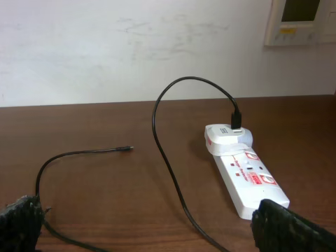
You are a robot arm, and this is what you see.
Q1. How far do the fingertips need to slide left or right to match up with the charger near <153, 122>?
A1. 0.2 in right

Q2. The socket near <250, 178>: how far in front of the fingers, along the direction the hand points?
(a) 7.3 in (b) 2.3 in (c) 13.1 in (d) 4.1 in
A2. (a) 7.3 in

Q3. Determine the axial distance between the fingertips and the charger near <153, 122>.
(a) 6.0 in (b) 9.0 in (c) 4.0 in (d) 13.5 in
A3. (d) 13.5 in

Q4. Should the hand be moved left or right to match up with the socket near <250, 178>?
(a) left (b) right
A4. (b) right

